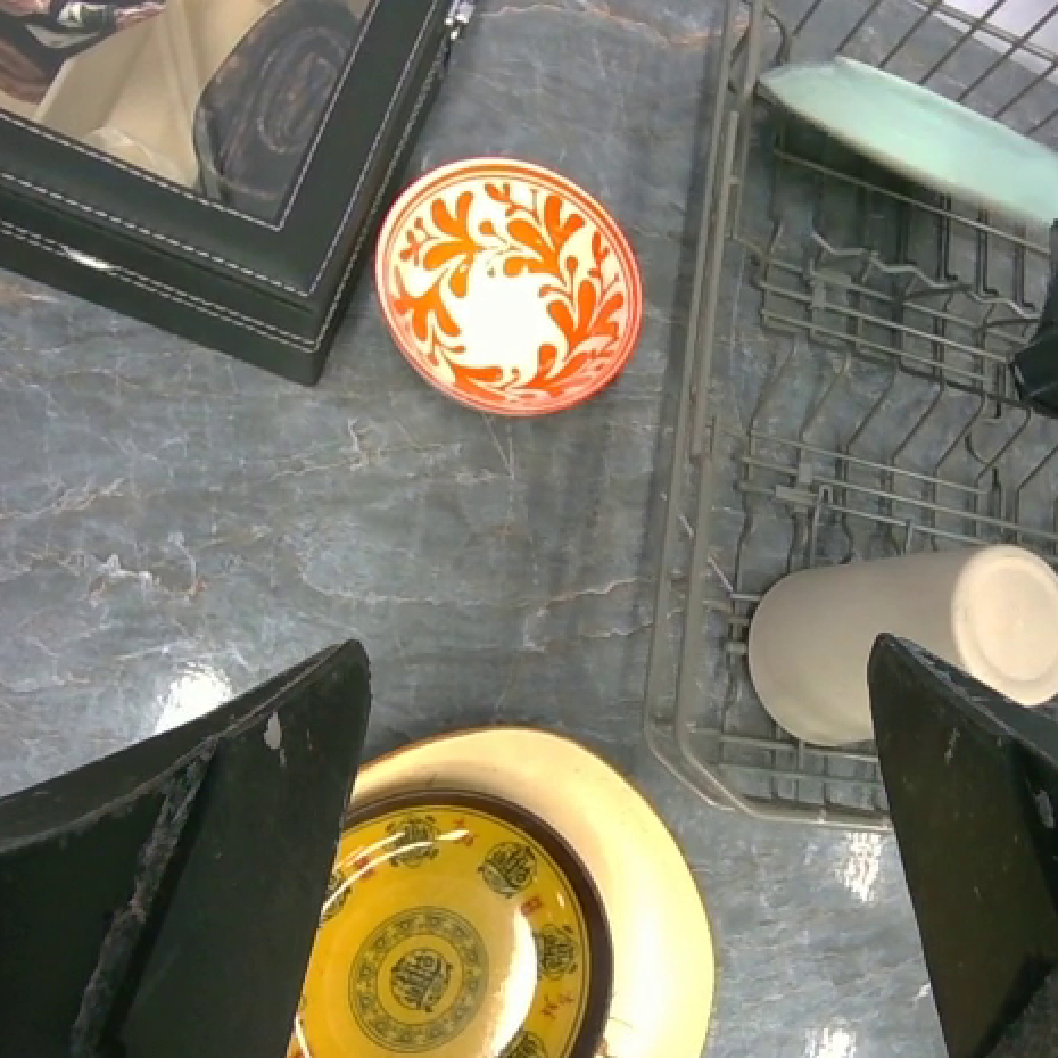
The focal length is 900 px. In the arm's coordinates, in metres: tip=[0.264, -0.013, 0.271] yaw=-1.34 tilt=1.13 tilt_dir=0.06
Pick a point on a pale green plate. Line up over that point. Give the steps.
Pale green plate: pixel (899, 124)
Going straight down, the gripper lands at: (424, 716)
Gap right in the image ≈ 0.204 m
Gap up in the image ≈ 0.284 m
Image right, in the arm's axes = (cos(yaw), sin(yaw)) = (cos(-1.34), sin(-1.34)) = (0.229, -0.973)
Image up, in the arm's axes = (-sin(yaw), cos(yaw)) = (0.973, 0.229)
Move = gap right · image right + gap up · image up = 0.204 · (0.229, -0.973) + 0.284 · (0.973, 0.229) = (0.323, -0.133) m
New position = tip + move = (0.264, -0.013) + (0.323, -0.133) = (0.587, -0.146) m
Length of the move = √(0.323² + (-0.133)²) = 0.349 m
Already lined up (within 0.02 m)? 0.349 ≥ 0.02, so no
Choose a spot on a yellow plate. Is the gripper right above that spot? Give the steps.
Yellow plate: pixel (460, 956)
Going straight down, the gripper lands at: (424, 716)
Gap right in the image ≈ 0.017 m
Gap up in the image ≈ -0.098 m
Image right, in the arm's axes = (cos(yaw), sin(yaw)) = (cos(-1.34), sin(-1.34)) = (0.229, -0.973)
Image up, in the arm's axes = (-sin(yaw), cos(yaw)) = (0.973, 0.229)
Move = gap right · image right + gap up · image up = 0.017 · (0.229, -0.973) + (-0.098) · (0.973, 0.229) = (-0.091, -0.039) m
New position = tip + move = (0.264, -0.013) + (-0.091, -0.039) = (0.173, -0.052) m
Length of the move = √((-0.091)² + (-0.039)²) = 0.099 m
Lined up (within 0.02 m)? 0.099 ≥ 0.02, so no
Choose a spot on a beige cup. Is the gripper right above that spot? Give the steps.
Beige cup: pixel (986, 608)
Going straight down, the gripper lands at: (424, 716)
Gap right in the image ≈ 0.182 m
Gap up in the image ≈ 0.035 m
Image right, in the arm's axes = (cos(yaw), sin(yaw)) = (cos(-1.34), sin(-1.34)) = (0.229, -0.973)
Image up, in the arm's axes = (-sin(yaw), cos(yaw)) = (0.973, 0.229)
Move = gap right · image right + gap up · image up = 0.182 · (0.229, -0.973) + 0.035 · (0.973, 0.229) = (0.076, -0.169) m
New position = tip + move = (0.264, -0.013) + (0.076, -0.169) = (0.340, -0.182) m
Length of the move = √(0.076² + (-0.169)²) = 0.185 m
Lined up (within 0.02 m)? 0.185 ≥ 0.02, so no
